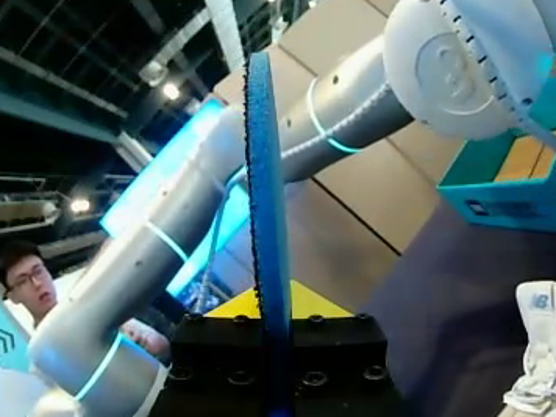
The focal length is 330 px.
Which lies at the greater depth: the spot at (152, 42) or the spot at (317, 199)? the spot at (152, 42)
What distance separates the spot at (436, 306) from the camera? roughly 0.65 metres
Given the spot at (117, 147) and the spot at (295, 39), return the one closer to the camera. the spot at (295, 39)
From where this photo was taken, how far away is the spot at (352, 181)? roughly 2.09 metres
In this image, is the spot at (52, 121) over 4 metres away from the camera? yes
